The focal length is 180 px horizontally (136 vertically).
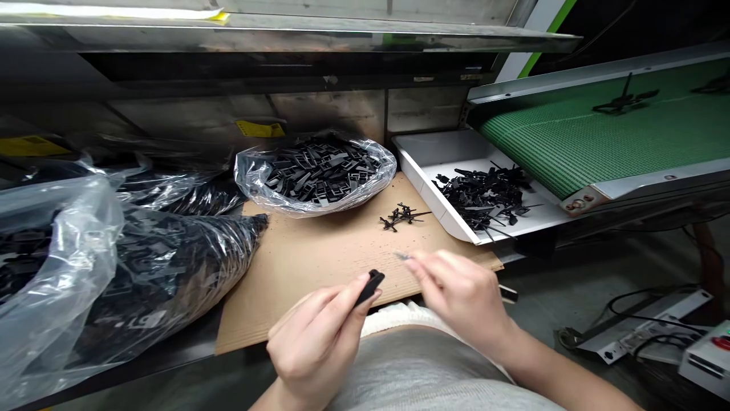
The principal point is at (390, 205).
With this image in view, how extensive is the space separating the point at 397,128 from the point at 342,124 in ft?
0.537

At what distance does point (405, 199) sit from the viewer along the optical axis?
519mm

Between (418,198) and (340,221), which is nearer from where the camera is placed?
(340,221)

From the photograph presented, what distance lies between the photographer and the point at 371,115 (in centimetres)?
48.4

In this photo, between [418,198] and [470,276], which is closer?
[470,276]

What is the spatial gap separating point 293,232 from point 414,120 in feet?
1.753

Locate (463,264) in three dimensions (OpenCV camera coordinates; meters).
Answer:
(0.066, 0.071, 0.164)

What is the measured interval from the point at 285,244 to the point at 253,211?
158mm

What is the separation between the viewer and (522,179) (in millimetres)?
558

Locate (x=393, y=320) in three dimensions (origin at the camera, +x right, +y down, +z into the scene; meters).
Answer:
(0.005, 0.244, 0.290)

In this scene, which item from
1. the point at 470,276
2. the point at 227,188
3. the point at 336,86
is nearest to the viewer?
the point at 470,276

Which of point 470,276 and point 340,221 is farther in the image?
point 340,221

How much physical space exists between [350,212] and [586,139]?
1.817 ft

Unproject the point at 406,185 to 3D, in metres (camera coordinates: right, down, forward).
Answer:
(0.049, -0.080, 0.563)

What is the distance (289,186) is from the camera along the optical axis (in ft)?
1.165

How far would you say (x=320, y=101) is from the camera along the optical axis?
42.1cm

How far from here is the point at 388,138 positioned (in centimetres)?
56.5

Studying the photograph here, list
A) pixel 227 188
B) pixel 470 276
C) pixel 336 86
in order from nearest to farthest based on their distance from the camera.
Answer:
pixel 470 276
pixel 336 86
pixel 227 188

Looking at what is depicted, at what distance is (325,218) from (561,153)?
0.542m

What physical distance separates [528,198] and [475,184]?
0.267 m

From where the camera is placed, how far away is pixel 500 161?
26.60 inches

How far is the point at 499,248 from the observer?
1.401 ft

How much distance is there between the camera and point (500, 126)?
0.441 meters
